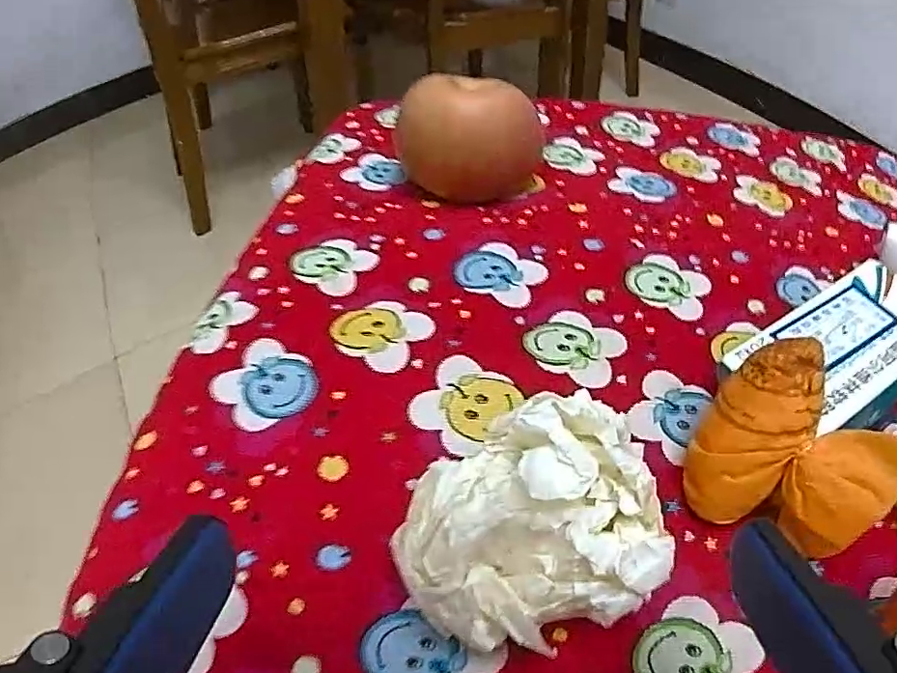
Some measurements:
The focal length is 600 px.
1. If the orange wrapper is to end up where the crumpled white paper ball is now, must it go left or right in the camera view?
left
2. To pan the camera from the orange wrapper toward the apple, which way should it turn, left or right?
left
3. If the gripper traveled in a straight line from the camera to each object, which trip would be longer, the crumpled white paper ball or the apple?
the apple
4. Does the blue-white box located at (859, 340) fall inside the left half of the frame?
no
